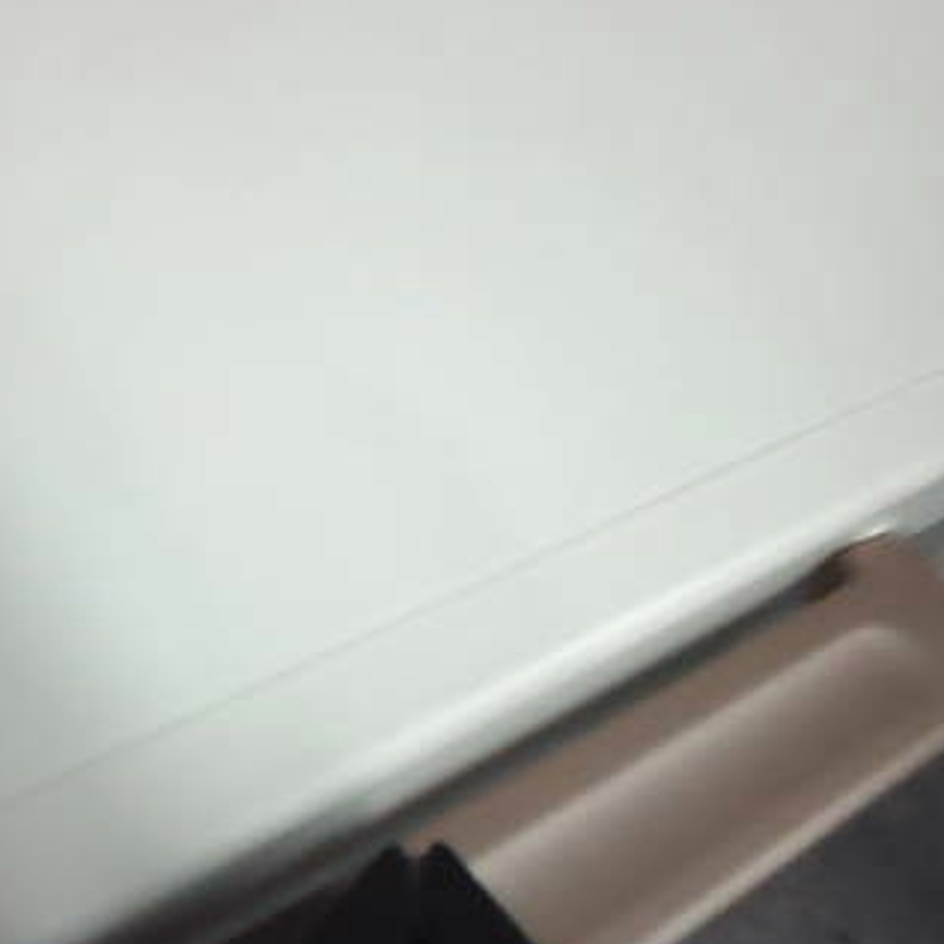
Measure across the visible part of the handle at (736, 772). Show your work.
Physical size ≈ 2.4 cm
Opposite edges: (670, 679), (795, 854)
Size in the image = sqrt((795 - 670)^2 + (854 - 679)^2) = 215 px
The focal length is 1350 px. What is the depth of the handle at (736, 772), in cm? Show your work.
Distance from the camera = focal length * physical size / size in the image = 1350 * 2.4 / 215 = 15.1 cm
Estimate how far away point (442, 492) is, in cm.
14.7
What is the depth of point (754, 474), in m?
0.16
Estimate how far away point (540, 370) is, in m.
0.16
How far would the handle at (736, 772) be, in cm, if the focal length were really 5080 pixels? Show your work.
Distance from the camera = focal length * physical size / size in the image = 5080 * 2.4 / 215 = 56.7 cm
